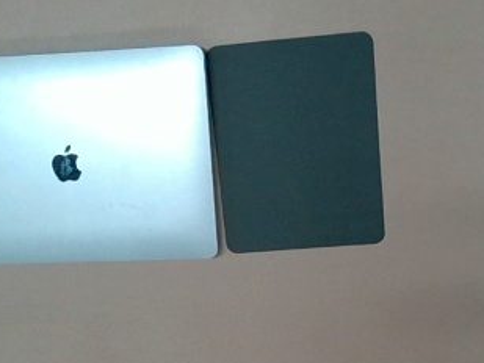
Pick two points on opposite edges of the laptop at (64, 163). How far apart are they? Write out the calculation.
Physical size ≈ 21.1 cm
Edges: (58, 53), (70, 261)
Size in the image = √((70 − 58)² + (261 − 53)²) = 208 px
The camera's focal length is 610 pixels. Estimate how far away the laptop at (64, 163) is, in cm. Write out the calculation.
Depth = focal length × physical size / size in the image = 610 × 21.1 / 208 = 61.9 cm
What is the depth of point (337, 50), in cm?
58.8
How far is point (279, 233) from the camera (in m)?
0.629
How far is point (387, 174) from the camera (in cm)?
61.0
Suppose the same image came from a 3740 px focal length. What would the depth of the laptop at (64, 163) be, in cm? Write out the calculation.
Depth = focal length × physical size / size in the image = 3740 × 21.1 / 208 = 379.4 cm
